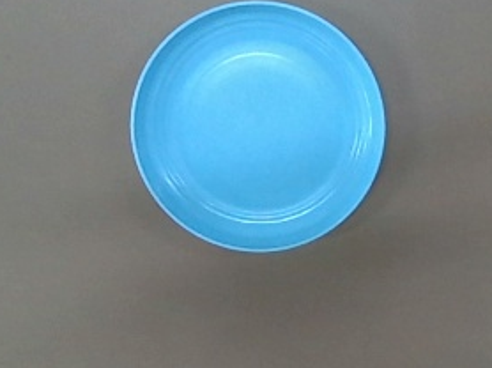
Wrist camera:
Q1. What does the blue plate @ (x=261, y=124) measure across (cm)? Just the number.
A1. 19.8

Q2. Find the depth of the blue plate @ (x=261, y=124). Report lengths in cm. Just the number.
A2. 54.7

